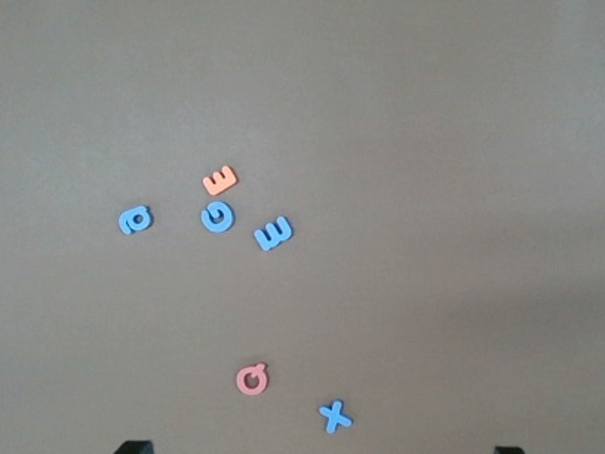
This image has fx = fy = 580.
Question: Let me check the distance from point (33, 215) to point (463, 119). Measure in cm. A rough figure will do. Number only.
Answer: 47

Question: Compute the depth of point (33, 215) in camera coordinates. Measure in cm. A rough figure will do. Number only.
Answer: 65

Question: Tell me the distance from the viewpoint to point (211, 300). Measure in cm. A rough figure will do. Number only.
Answer: 63

Question: I'd like the distance from the camera to point (64, 39). Measure in cm. A rough figure will do. Number only.
Answer: 63

Question: Please tell me the depth of point (463, 119) as seen from the camera. Measure in cm. A rough figure will do. Number only.
Answer: 59

